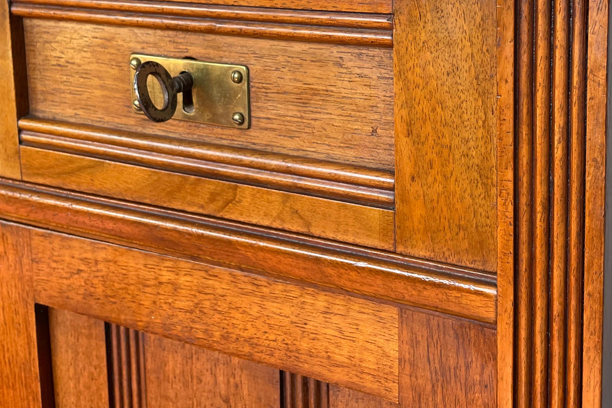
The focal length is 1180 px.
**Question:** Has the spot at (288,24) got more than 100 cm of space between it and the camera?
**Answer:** no

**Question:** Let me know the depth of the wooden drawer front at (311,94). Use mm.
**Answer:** Its depth is about 555 mm.

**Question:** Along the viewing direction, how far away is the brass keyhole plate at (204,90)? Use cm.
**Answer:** It's roughly 58.2 cm from the lens.

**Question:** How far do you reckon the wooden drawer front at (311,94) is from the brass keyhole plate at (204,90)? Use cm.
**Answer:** That's roughly 6.0 cm.

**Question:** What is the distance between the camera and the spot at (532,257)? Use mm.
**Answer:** Roughly 513 mm from the viewpoint.

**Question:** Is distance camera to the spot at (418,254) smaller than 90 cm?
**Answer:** yes

